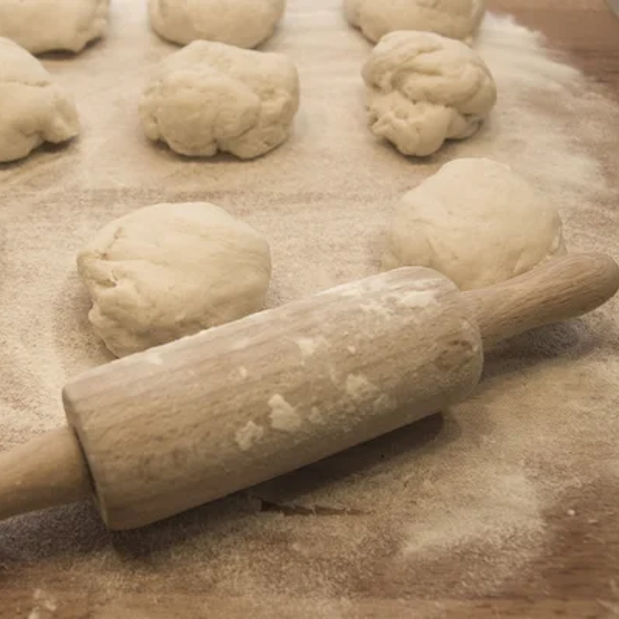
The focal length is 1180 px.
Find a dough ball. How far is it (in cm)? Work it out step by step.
Location: (474, 225)
Endpoints: (389, 228), (560, 222)
Apparent size = sqrt((560 - 389)^2 + (228 - 222)^2) = 171 px
True size ≈ 9.2 cm
Depth = focal length * true size / apparent size = 1180 * 9.2 / 171 = 63.5 cm
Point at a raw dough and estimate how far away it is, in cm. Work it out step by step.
Location: (172, 274)
Endpoints: (92, 294), (270, 251)
Apparent size = sqrt((270 - 92)^2 + (294 - 251)^2) = 183 px
True size ≈ 9.5 cm
Depth = focal length * true size / apparent size = 1180 * 9.5 / 183 = 61.3 cm
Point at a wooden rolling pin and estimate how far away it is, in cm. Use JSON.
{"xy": [237, 403], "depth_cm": 51.4}
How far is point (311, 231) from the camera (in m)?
0.709
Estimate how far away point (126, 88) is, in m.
0.840
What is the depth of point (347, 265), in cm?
68.6
